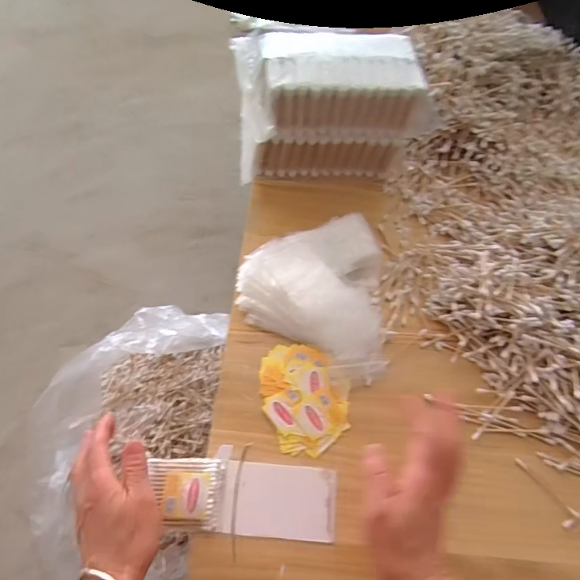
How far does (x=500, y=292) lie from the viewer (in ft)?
1.560

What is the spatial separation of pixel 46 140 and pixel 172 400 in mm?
1092

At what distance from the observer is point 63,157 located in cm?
141.9

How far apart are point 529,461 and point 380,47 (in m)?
0.498

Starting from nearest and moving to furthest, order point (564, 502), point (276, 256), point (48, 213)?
point (564, 502)
point (276, 256)
point (48, 213)

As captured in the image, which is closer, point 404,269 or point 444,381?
point 444,381

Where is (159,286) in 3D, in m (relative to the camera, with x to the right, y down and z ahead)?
(-0.301, -0.008, 1.021)

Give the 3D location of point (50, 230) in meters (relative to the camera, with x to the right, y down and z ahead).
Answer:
(-0.740, -0.183, 1.366)

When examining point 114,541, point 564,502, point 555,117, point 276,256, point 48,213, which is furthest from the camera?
point 48,213

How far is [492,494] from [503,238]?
288 millimetres

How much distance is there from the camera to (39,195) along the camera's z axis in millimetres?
1365

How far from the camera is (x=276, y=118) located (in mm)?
543

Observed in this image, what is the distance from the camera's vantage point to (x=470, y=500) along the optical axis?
436mm

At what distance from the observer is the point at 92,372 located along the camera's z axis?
0.771 metres

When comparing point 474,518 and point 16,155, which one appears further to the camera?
point 16,155

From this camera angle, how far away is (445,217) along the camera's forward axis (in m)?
0.578

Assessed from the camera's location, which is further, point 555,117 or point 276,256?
point 555,117

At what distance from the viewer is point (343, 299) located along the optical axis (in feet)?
1.580

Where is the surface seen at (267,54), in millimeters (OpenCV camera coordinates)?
(-27, -282, 531)

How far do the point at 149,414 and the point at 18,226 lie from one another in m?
0.882

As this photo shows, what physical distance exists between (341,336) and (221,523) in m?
0.211

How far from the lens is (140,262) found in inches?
41.88

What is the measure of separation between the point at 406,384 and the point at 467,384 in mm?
64
